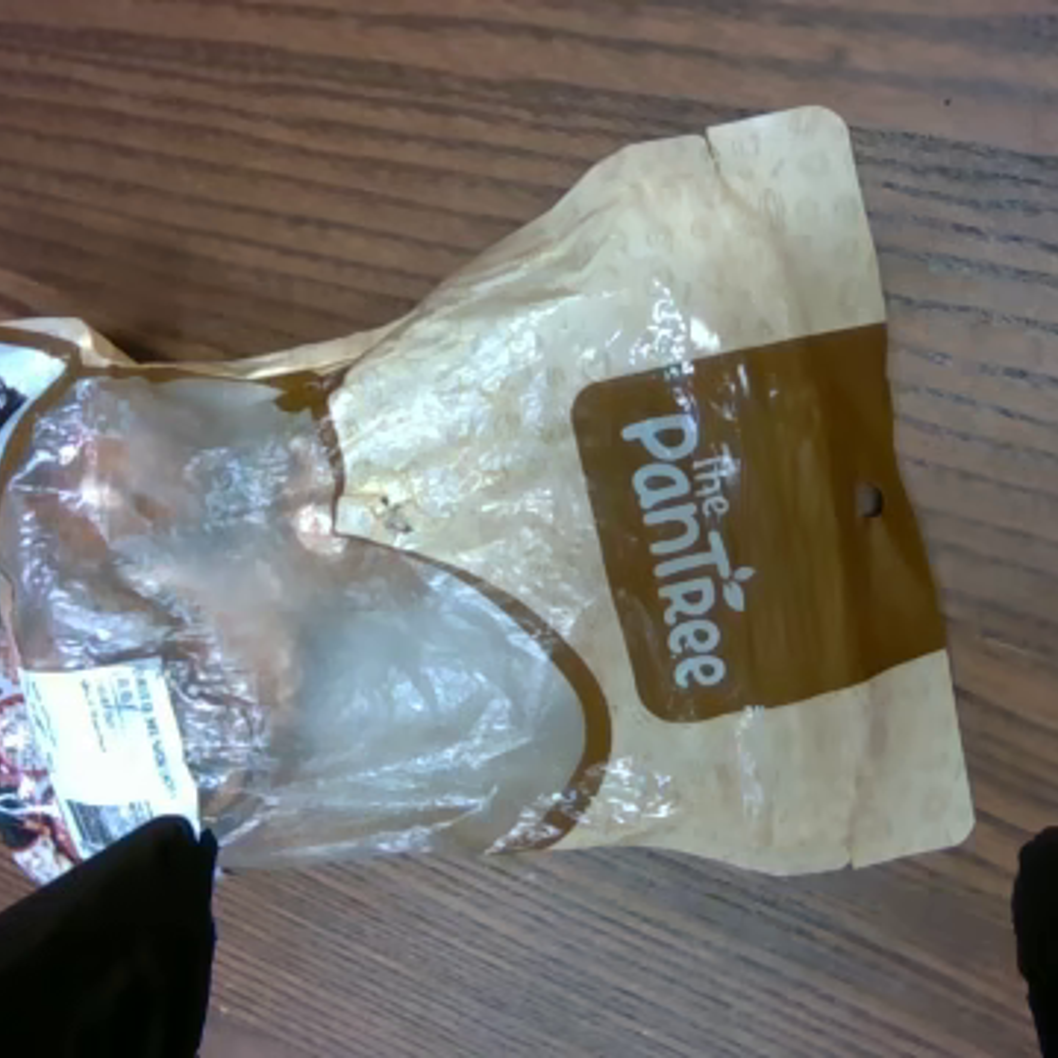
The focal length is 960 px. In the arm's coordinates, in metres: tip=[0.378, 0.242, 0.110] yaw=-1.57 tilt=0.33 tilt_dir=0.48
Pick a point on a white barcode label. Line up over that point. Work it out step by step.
White barcode label: at (101, 709)
Going straight down, the gripper lands at: (711, 645)
Gap right in the image ≈ -0.129 m
Gap up in the image ≈ -0.020 m
Image right, in the arm's axes = (cos(yaw), sin(yaw)) = (cos(-1.57), sin(-1.57)) = (0.001, -1.000)
Image up, in the arm's axes = (-sin(yaw), cos(yaw)) = (1.000, 0.001)
Move = gap right × image right + gap up × image up = -0.129 × (0.001, -1.000) + (-0.020) × (1.000, 0.001) = (-0.020, 0.129) m
Goal = tip + move = (0.378, 0.242) + (-0.020, 0.129) = (0.358, 0.371) m
Distance to move = √((-0.020)² + 0.129²) = 0.131 m
Lined up before moving (within 0.02 m)? 0.131 ≥ 0.02, so no
